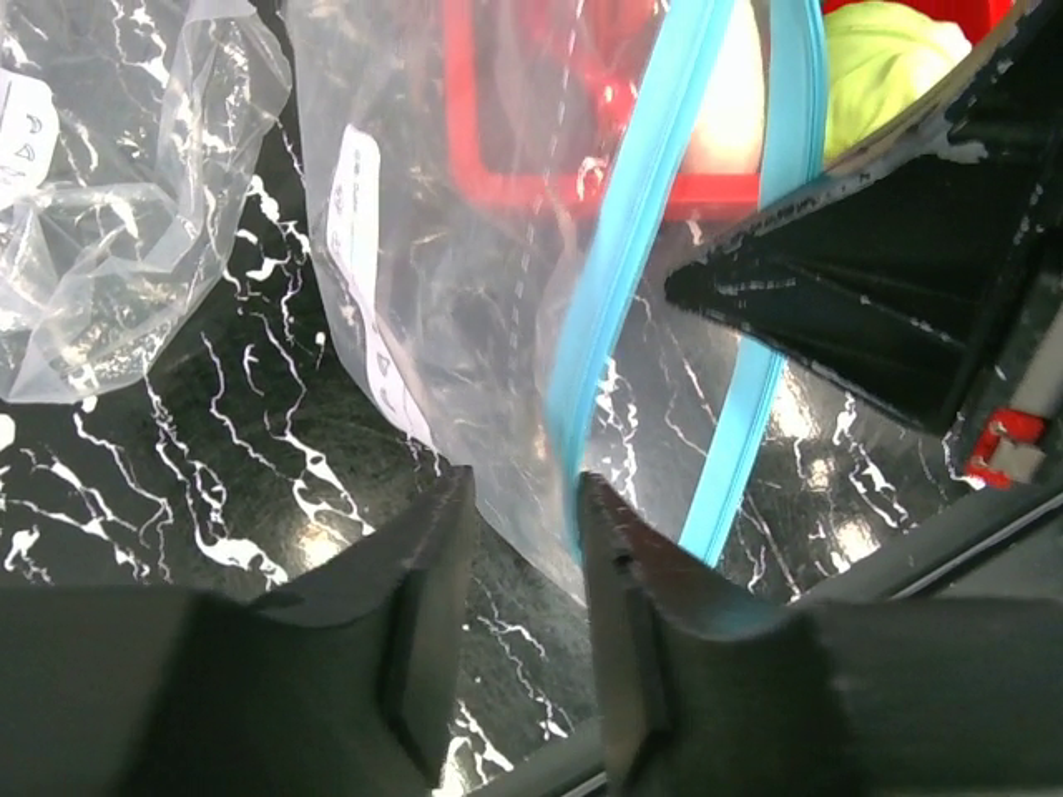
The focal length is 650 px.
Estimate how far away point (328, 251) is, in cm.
35.5
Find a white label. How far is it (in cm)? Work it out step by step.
Location: (352, 224)
Edges: (342, 138), (395, 425)
Apparent size = √((395 − 342)² + (425 − 138)²) = 292 px
Physical size ≈ 15.5 cm
Distance from the camera = focal length × physical size / apparent size = 650 × 15.5 / 292 = 34.5 cm
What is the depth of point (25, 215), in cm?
30.3
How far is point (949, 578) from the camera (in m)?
0.40
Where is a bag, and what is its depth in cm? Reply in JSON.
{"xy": [142, 107], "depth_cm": 34.1}
